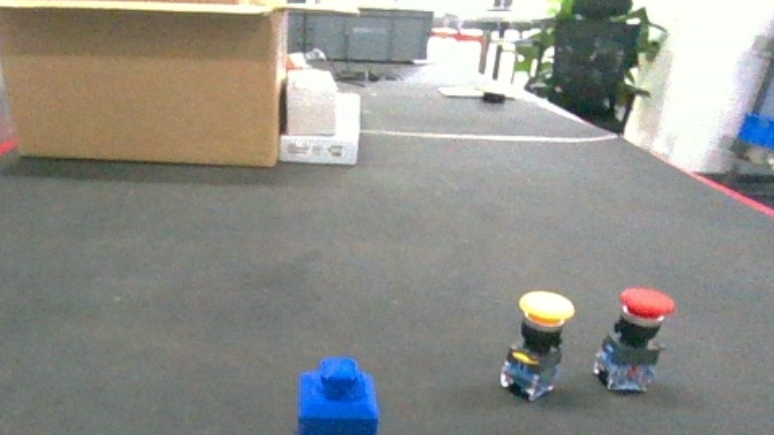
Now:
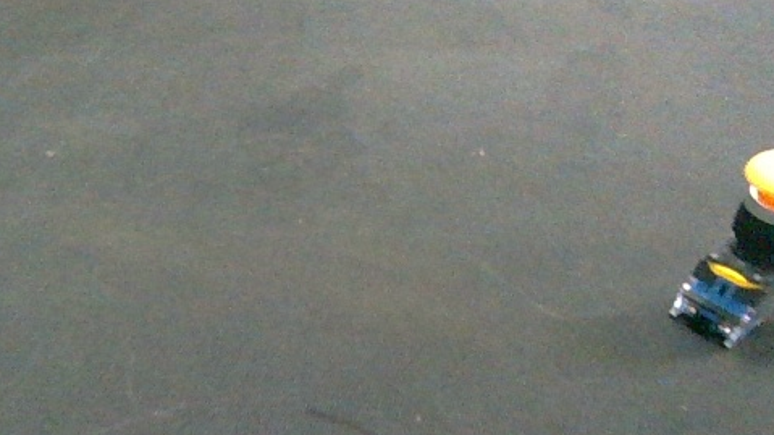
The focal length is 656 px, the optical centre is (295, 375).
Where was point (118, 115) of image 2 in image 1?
[158, 277]
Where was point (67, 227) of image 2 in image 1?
[135, 340]
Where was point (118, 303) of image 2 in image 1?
[174, 380]
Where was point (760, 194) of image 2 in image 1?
[529, 315]
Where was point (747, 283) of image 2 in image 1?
[530, 361]
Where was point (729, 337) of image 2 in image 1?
[530, 394]
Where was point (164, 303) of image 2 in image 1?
[202, 380]
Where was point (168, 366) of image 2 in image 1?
[209, 410]
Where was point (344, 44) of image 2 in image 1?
[307, 236]
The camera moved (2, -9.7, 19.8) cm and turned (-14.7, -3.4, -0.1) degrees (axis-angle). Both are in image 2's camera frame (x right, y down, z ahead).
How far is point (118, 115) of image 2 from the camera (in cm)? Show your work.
In image 1: (158, 277)
Lens distortion: small
Corrected for the turn = (158, 277) rotated by (14.7, 3.4, 0.1) degrees = (190, 96)
Shift in x = 190 - 118 = 72 px
Pixels from centre = 190 - 295 = -105 px
Depth = (focal length * move right - pixels from centre * move ahead) / shift = (656 * 2 - (-105) * 19.8) / 72 = (1312 - (-2079)) / 72 = 3391 / 72 = 47.1 cm
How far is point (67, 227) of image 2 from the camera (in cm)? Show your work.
In image 1: (135, 340)
Lens distortion: small
Corrected for the turn = (135, 340) rotated by (14.7, 3.4, 0.1) degrees = (169, 166)
Shift in x = 169 - 67 = 102 px
Pixels from centre = 169 - 295 = -126 px
Depth = (focal length * move right - pixels from centre * move ahead) / shift = (656 * 2 - (-126) * 19.8) / 102 = (1312 - (-2494.8)) / 102 = 3806.8 / 102 = 37.3 cm
